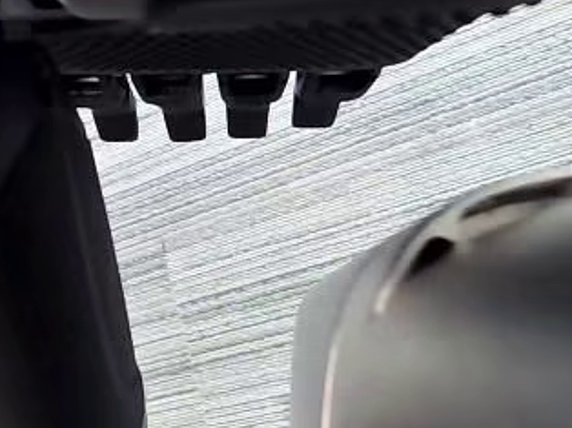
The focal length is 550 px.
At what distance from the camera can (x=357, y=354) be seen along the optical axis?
0.349 feet

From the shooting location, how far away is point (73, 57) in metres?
0.067

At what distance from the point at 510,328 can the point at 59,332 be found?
0.249 feet

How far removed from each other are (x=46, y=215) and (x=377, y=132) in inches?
21.52

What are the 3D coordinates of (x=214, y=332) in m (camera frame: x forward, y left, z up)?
(0.605, 0.080, -0.132)

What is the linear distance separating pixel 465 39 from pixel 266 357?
374 millimetres

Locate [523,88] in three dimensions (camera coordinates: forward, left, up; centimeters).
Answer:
(55.1, -21.4, 11.6)

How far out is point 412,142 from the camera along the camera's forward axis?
0.571 meters

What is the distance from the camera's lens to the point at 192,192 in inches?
24.58

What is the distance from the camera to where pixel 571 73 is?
54.4cm

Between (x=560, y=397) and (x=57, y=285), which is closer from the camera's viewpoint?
(x=57, y=285)

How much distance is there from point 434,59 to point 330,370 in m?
0.518

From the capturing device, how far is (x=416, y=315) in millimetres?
107

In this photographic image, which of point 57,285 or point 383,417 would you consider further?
point 383,417

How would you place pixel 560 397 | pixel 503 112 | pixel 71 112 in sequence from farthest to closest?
pixel 503 112, pixel 560 397, pixel 71 112

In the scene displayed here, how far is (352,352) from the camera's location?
107 mm

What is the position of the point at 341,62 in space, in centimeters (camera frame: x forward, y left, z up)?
(7.9, -0.7, 2.1)

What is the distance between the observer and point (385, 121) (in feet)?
1.898

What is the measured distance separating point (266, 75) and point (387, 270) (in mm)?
51

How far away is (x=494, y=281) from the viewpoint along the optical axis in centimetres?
10.7

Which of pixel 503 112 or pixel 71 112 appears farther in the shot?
pixel 503 112

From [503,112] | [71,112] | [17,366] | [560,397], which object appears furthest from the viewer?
[503,112]

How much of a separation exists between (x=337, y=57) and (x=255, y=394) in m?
0.555
